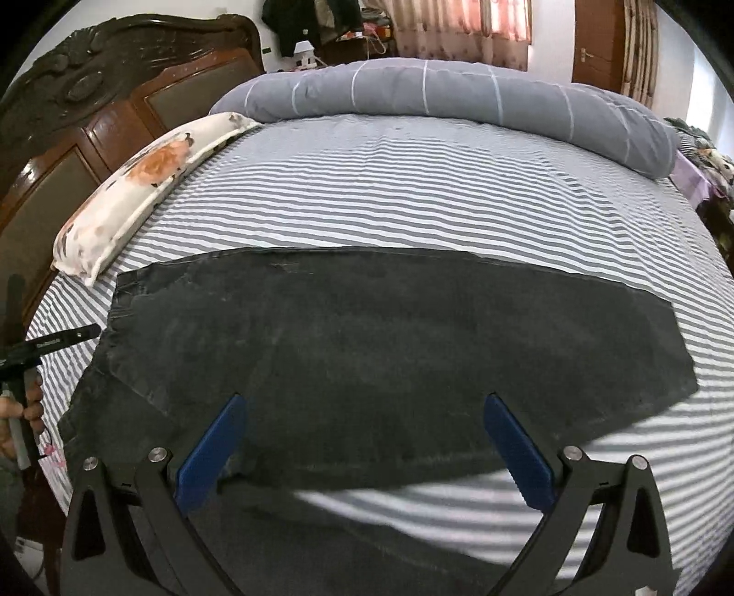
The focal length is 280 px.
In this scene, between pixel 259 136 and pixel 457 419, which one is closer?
pixel 457 419

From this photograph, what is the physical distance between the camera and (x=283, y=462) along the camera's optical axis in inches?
7.86

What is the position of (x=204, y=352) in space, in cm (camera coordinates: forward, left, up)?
(26.2, 16.8, -4.3)

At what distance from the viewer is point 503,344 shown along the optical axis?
23.8 centimetres

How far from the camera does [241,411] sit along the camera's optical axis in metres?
0.10

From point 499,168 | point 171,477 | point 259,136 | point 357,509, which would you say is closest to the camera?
point 171,477

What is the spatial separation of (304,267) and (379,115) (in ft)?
1.92

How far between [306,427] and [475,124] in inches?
29.38

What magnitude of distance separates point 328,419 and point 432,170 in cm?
40.5

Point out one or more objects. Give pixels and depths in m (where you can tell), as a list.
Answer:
- dark wooden headboard (92, 119)
- rolled grey duvet (436, 96): 0.561 m
- floral pillow (142, 184): 0.428 m

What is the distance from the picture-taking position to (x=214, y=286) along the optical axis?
12.42 inches

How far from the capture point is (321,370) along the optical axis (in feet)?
0.80

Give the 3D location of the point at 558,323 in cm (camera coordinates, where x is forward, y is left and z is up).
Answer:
(24.0, -19.8, -1.3)

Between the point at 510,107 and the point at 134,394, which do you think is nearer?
the point at 134,394

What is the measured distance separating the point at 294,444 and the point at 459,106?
785 millimetres

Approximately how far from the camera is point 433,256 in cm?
30.5

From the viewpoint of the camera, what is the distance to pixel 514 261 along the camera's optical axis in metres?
0.29

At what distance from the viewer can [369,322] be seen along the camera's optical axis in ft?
0.88
